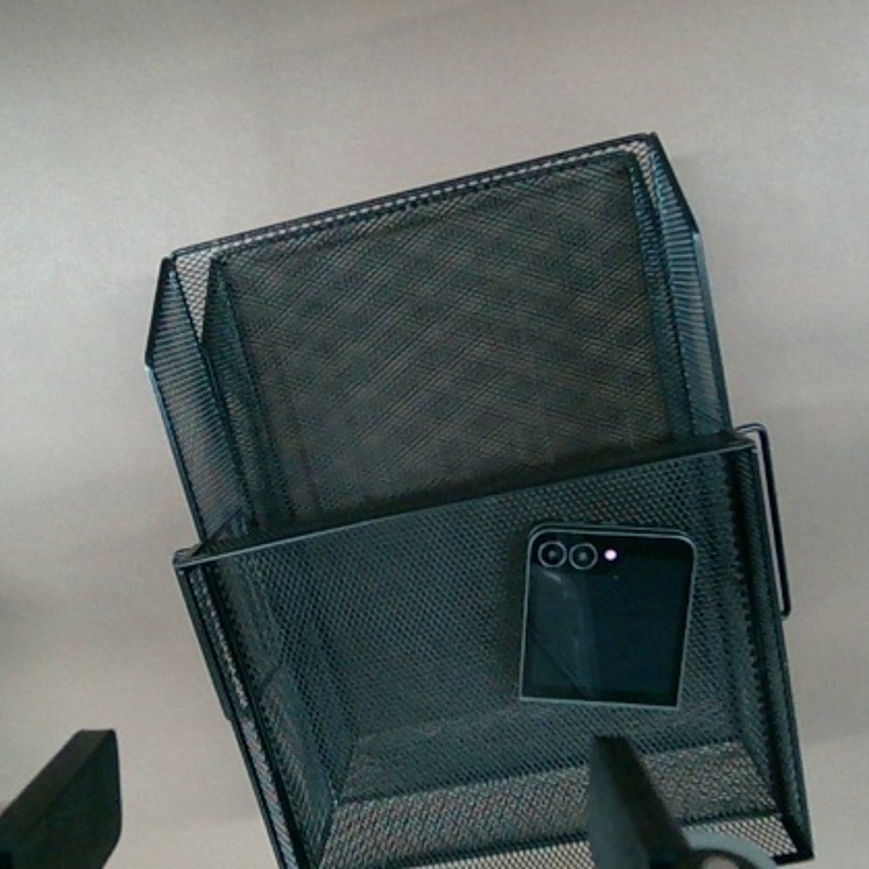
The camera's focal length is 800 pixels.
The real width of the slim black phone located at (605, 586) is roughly 70 mm.
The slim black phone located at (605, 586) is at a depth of 345 mm.
